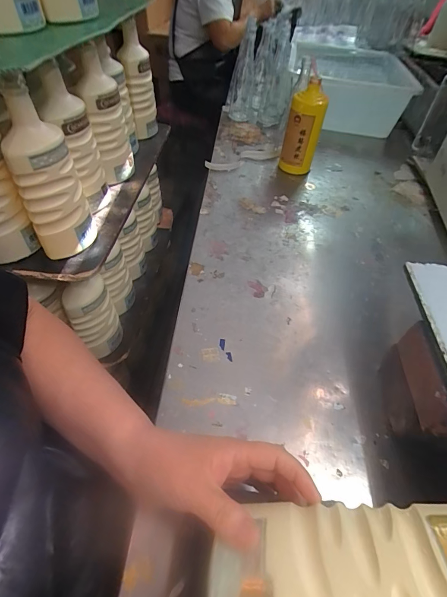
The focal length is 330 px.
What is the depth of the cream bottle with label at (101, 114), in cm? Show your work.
Edges: (81, 46), (128, 179)
True span: about 25.3 cm
Span in pixels = sqrt((128 - 81)^2 + (179 - 46)^2) = 141 px
Depth = focal length * true span / span in pixels = 330 * 25.3 / 141 = 59.2 cm
